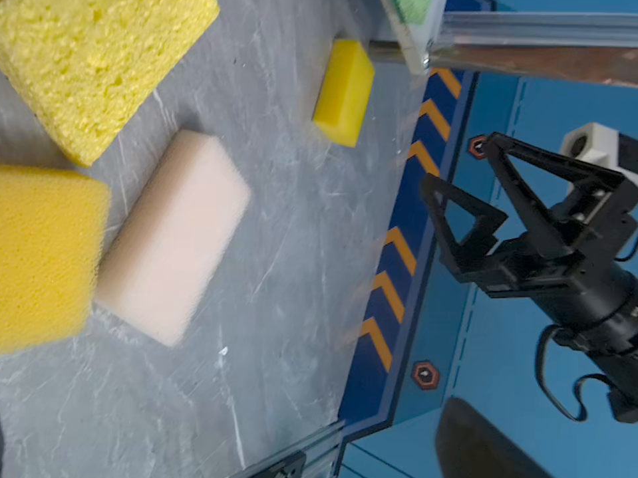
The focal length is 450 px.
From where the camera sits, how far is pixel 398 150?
784 millimetres

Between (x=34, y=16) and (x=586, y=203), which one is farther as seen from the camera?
(x=586, y=203)

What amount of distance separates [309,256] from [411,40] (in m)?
0.240

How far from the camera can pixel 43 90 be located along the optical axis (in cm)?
15.8

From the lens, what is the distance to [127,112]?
0.661 feet

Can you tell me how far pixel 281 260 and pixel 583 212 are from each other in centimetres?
24.3

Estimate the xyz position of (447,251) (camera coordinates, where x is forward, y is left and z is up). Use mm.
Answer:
(422, -104, -7)

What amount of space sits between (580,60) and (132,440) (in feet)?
1.644

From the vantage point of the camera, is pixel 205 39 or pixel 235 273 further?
pixel 235 273

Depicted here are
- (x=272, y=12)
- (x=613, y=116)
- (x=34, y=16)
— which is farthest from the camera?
(x=613, y=116)

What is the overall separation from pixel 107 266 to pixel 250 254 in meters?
0.167

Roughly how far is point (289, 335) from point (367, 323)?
0.396 m

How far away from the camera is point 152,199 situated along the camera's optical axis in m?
0.249

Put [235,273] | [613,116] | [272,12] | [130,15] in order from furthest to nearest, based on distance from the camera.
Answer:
[613,116]
[235,273]
[272,12]
[130,15]

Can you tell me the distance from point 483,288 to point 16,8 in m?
0.379

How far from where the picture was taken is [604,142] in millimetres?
384

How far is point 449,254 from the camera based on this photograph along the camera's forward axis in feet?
1.379

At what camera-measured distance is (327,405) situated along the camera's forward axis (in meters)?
0.757

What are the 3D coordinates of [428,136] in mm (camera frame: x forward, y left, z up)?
(921, -203, 192)

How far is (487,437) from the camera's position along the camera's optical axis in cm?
9.4

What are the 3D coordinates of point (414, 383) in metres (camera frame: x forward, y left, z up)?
(0.864, -0.149, -0.224)

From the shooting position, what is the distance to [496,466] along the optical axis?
3.55 inches

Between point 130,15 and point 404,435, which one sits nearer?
point 130,15
